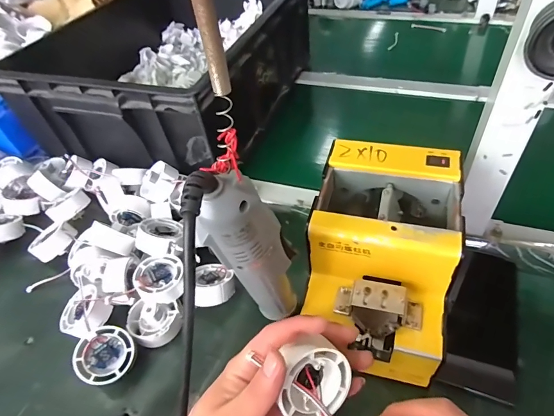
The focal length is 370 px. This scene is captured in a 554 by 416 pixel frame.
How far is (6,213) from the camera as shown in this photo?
1.837 ft

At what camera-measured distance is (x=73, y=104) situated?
514mm

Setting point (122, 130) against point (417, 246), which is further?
point (122, 130)

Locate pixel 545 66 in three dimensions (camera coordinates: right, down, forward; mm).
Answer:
(195, -102, 254)

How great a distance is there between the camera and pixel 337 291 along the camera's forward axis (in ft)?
1.09

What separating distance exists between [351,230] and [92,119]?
1.422ft

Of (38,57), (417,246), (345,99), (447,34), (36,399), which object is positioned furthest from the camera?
(447,34)

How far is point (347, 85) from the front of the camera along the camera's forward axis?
74.0 cm

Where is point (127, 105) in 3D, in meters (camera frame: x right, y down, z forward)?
(-0.191, -0.131, 0.486)

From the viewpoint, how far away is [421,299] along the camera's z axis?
0.31m

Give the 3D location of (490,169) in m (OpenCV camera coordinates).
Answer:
(0.218, -0.039, 0.361)

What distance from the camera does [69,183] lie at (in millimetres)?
565

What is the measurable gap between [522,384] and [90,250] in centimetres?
47.4

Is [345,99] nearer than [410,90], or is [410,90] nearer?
[410,90]

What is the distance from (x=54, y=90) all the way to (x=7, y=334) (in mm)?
310

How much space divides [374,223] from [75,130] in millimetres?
478

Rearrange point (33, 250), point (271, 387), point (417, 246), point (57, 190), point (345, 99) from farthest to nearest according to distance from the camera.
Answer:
point (345, 99) > point (57, 190) > point (33, 250) > point (417, 246) > point (271, 387)

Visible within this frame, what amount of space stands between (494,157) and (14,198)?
0.63 metres

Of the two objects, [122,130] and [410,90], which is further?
[410,90]

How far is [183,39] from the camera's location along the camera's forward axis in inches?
32.44

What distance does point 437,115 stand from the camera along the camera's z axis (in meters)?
0.72

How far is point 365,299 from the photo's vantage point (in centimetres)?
30.1

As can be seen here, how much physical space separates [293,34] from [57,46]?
0.42m
